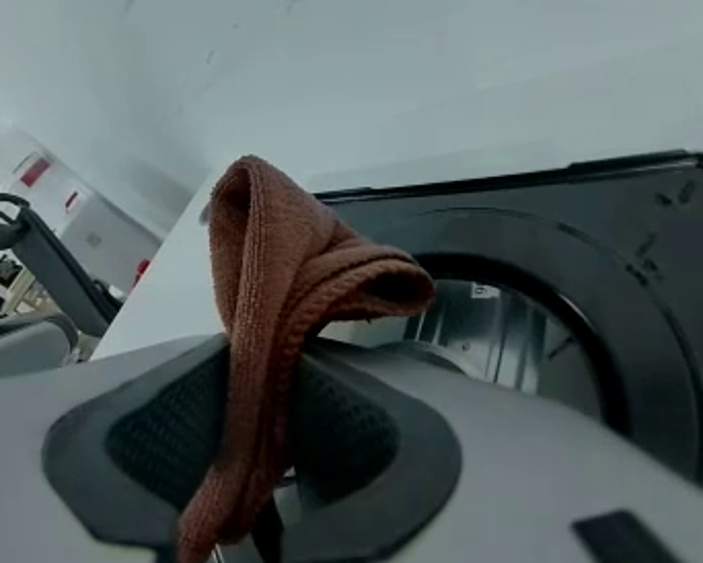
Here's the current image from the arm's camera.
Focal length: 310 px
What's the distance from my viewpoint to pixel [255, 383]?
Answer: Approx. 9.6 cm
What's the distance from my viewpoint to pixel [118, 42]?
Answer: Approx. 27.7 cm
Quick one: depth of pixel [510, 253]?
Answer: Approx. 12.1 cm
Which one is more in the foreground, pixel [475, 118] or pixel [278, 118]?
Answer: Pixel [475, 118]
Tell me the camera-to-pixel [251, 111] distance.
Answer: Approx. 37.5 cm
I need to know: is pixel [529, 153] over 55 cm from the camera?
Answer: No
